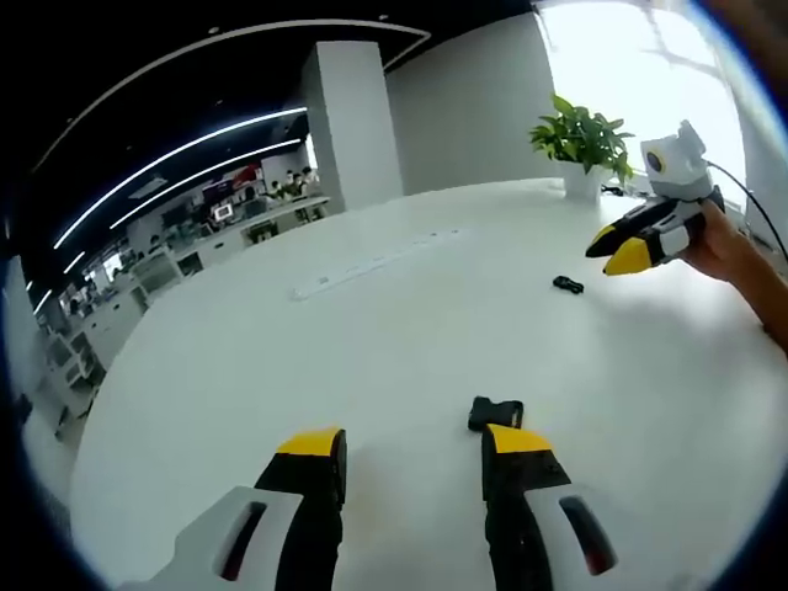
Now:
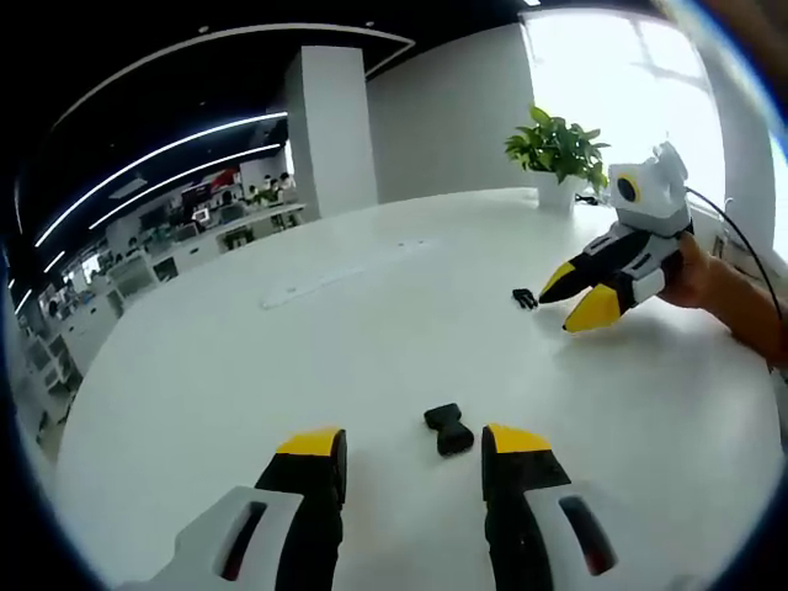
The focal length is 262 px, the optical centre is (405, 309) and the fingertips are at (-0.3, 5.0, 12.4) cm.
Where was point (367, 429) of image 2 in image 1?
[387, 425]
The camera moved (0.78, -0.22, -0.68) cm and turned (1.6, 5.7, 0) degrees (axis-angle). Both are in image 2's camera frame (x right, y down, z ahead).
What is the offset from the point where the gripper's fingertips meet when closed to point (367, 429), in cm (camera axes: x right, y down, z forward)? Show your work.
Match in image 1: (387, 425)
Lens distortion: too large to triangulate
Depth: about 14.1 cm
Right of the camera: about -2.2 cm
Down from the camera: about 7.0 cm
From the fingertips = (right, down, depth) - fingertips = (-2.2, 7.0, 14.1) - (-0.3, 5.0, 12.4) = (-1.9, 2.0, 1.7) cm
Between the fingers? no
